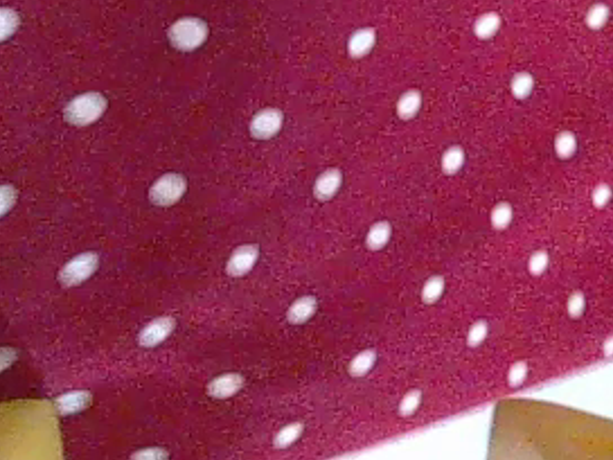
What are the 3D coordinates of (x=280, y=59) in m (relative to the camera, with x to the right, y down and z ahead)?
(-0.003, -0.017, 0.088)

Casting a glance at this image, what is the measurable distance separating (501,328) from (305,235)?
43mm

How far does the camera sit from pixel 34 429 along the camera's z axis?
8.6 cm

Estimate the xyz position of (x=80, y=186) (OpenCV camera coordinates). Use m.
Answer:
(-0.022, -0.004, 0.085)

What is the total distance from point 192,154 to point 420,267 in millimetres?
41

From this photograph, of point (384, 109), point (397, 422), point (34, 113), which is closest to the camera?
point (34, 113)

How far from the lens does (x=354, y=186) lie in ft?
0.344

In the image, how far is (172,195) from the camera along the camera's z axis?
0.091 meters

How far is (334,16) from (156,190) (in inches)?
1.00

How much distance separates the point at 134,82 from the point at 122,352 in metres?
0.033

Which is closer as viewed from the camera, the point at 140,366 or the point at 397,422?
the point at 140,366

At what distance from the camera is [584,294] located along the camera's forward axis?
0.143 meters

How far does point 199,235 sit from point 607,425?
0.145 ft

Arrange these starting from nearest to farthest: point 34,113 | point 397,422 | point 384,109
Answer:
point 34,113, point 384,109, point 397,422

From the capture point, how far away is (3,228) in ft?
0.272

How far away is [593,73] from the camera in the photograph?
11.7 cm

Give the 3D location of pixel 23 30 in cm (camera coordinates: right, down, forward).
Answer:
(-2.4, -1.7, 7.4)

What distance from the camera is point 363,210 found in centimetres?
10.8

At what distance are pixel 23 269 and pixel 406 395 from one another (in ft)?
0.206

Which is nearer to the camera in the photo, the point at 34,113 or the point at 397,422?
the point at 34,113

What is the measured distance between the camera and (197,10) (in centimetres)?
8.1

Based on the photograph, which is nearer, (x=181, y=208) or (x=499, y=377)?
(x=181, y=208)

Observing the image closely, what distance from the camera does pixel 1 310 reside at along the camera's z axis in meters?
0.088
